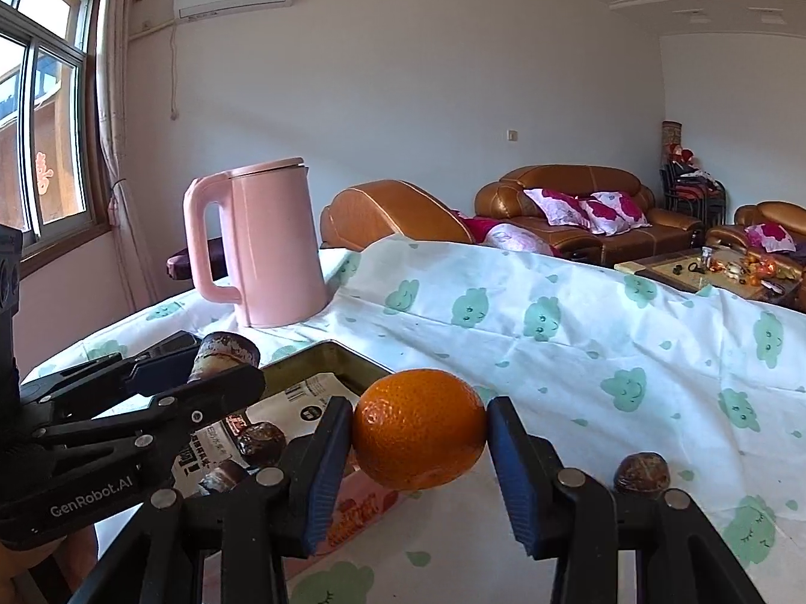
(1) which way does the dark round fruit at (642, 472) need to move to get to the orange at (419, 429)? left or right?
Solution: Left
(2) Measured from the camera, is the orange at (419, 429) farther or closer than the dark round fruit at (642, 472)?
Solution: Closer
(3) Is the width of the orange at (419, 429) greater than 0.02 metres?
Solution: Yes
